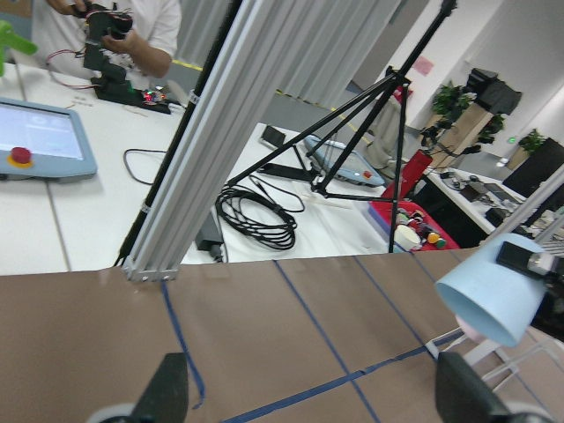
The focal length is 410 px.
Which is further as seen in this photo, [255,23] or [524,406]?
[524,406]

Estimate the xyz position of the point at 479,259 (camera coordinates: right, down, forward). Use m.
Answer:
(0.207, 0.049, 0.433)

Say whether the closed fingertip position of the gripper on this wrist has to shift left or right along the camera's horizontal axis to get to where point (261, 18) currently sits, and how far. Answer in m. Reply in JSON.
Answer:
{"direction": "left", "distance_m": 0.033}

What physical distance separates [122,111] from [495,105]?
1770 mm

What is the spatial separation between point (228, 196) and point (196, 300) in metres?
0.410

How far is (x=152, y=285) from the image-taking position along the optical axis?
55.9 centimetres

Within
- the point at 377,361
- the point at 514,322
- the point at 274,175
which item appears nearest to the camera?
the point at 514,322

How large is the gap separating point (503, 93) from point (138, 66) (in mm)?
1677

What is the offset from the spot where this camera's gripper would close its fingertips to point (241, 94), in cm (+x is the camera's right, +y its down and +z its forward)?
(-5.6, -17.6, 24.9)

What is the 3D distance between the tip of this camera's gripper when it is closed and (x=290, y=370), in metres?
0.450

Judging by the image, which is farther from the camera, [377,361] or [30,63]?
[30,63]

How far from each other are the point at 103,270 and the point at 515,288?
481 mm

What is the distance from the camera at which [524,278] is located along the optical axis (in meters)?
0.401

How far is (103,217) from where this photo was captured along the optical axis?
71.8 centimetres

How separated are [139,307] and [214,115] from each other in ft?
0.896

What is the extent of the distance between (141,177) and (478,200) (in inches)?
71.80

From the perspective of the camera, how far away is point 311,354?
0.623 metres

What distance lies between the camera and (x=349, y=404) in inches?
23.14

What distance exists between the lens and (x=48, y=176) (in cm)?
68.2

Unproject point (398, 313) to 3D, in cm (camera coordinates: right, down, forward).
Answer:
(23.3, 20.4, 83.3)

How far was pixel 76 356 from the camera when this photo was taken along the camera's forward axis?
43.9 centimetres

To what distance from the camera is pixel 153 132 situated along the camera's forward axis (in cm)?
102.2

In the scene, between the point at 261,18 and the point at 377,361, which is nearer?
the point at 261,18

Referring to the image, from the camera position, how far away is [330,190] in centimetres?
131.2

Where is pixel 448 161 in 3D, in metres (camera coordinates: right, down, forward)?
(0.882, -0.278, 2.201)

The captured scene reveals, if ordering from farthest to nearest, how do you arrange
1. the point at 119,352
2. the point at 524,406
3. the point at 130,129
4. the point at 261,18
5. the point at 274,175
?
the point at 274,175 → the point at 130,129 → the point at 524,406 → the point at 119,352 → the point at 261,18

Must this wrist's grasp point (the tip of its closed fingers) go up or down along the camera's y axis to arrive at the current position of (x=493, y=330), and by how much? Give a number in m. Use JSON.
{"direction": "down", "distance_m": 0.069}
